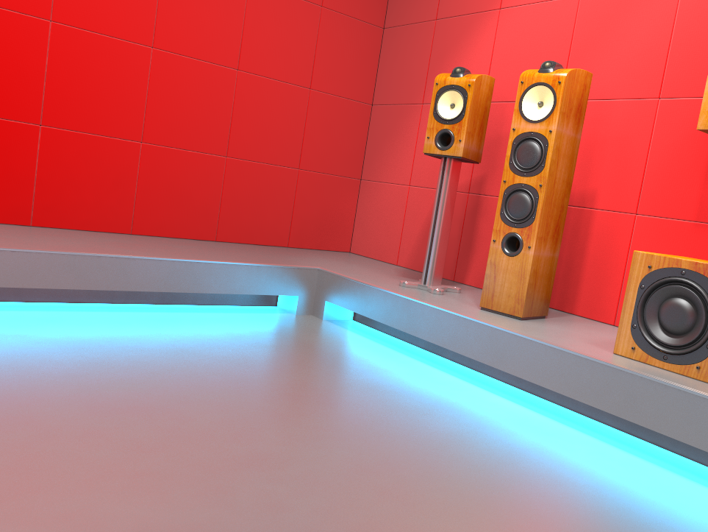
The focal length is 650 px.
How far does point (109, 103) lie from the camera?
11.0 ft

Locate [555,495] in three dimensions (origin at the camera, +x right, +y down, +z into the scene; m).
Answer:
(0.50, 0.57, 1.61)

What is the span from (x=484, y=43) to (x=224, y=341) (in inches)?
86.7

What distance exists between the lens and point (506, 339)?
238cm

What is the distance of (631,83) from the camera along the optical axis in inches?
114

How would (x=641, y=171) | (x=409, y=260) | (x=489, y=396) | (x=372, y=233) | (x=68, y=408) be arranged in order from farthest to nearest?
(x=372, y=233) → (x=409, y=260) → (x=641, y=171) → (x=489, y=396) → (x=68, y=408)

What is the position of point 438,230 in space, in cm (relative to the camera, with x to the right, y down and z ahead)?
(40, -17, 310)

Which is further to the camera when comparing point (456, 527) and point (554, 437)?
point (554, 437)

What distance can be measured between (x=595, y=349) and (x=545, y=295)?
536 millimetres

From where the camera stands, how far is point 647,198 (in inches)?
111

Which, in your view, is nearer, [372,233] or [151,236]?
[151,236]

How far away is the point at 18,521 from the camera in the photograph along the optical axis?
1152 mm

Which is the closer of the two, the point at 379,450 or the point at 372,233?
the point at 379,450

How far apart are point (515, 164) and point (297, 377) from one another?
125cm

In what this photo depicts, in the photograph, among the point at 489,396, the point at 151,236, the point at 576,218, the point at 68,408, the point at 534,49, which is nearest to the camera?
the point at 68,408

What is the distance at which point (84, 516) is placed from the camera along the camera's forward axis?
3.94ft

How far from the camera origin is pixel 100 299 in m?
2.92

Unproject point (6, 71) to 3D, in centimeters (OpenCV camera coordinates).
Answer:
(-163, -91, 307)

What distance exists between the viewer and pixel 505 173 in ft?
8.89

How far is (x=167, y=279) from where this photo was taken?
289 cm

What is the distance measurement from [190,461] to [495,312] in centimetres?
160

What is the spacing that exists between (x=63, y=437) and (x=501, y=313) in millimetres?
1774

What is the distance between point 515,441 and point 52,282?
186 centimetres
